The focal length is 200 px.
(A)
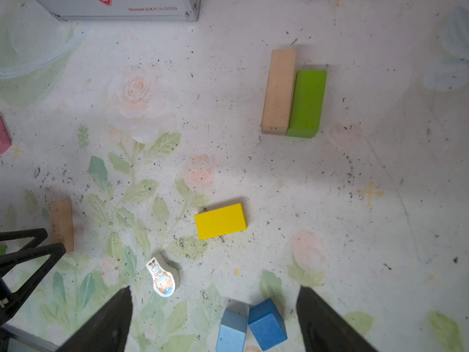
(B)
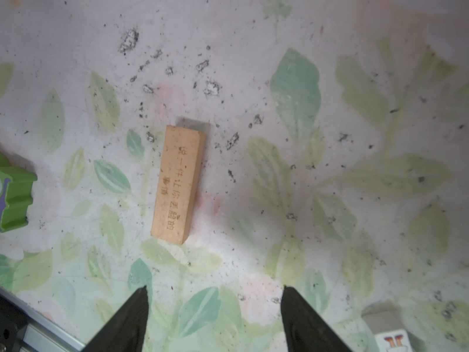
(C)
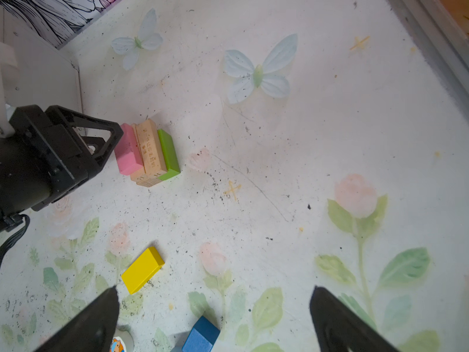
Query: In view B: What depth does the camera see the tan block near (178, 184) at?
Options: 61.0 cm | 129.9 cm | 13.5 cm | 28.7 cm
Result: 13.5 cm
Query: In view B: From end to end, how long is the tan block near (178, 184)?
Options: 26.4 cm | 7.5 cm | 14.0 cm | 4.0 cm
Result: 7.5 cm
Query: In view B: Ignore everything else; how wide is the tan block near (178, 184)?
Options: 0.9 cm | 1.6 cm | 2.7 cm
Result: 2.7 cm
